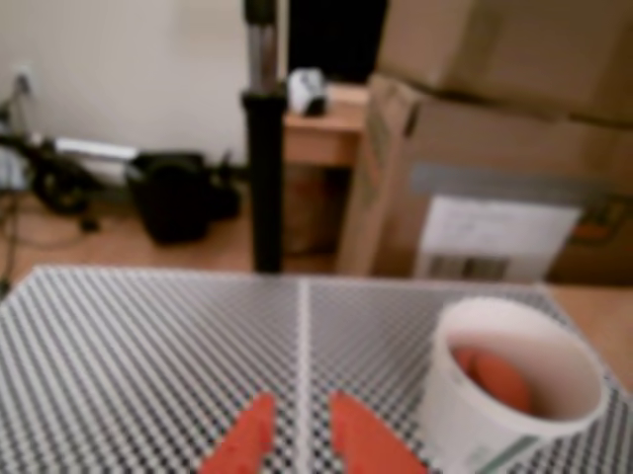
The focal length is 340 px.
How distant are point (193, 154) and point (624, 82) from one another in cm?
104.1

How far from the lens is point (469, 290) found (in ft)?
1.200

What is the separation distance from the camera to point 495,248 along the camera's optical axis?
20.43 inches

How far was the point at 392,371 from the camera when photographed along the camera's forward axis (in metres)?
0.286

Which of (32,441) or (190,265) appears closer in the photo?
(32,441)

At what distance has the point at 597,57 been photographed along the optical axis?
1.223 feet

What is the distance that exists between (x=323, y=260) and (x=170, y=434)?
2.905 ft

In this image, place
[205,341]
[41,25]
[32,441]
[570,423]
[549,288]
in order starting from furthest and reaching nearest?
[41,25], [549,288], [205,341], [32,441], [570,423]

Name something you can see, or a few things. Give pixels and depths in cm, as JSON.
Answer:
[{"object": "black pole", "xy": [264, 148], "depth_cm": 29.4}, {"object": "cup", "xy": [513, 391], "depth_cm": 21.0}]

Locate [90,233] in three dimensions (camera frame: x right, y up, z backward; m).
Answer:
(-0.737, 0.027, -1.133)

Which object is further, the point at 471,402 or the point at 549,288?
the point at 549,288

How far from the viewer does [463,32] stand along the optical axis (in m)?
0.358

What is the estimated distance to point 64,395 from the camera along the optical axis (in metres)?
0.249

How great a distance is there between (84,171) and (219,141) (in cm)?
52.4

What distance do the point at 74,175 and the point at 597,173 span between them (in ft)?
4.910

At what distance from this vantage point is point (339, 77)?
36.63 inches

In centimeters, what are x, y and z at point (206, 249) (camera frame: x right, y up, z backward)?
(-35.4, -2.5, -112.0)

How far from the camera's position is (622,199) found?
47.2 cm
